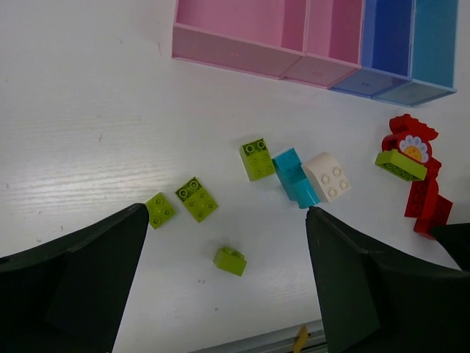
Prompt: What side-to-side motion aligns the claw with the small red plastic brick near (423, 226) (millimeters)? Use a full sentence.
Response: For the fingers to line up with the small red plastic brick near (423, 226), the hand should shift 286 mm right.

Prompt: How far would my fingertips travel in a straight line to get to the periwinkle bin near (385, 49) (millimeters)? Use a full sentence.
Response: The straight-line distance between the gripper tips and the periwinkle bin near (385, 49) is 397 mm.

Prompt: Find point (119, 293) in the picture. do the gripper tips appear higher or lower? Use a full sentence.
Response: In the picture, the gripper tips appear higher than point (119, 293).

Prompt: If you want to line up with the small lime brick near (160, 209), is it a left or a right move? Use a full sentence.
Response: To line up with the small lime brick near (160, 209), the gripper must shift left.

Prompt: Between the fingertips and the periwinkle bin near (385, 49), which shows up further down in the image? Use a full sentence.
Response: The fingertips are further down in the image.

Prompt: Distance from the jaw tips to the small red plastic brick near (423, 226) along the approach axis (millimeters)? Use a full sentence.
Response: In the gripper's forward direction, the gap from the tips to the small red plastic brick near (423, 226) measures 138 mm.

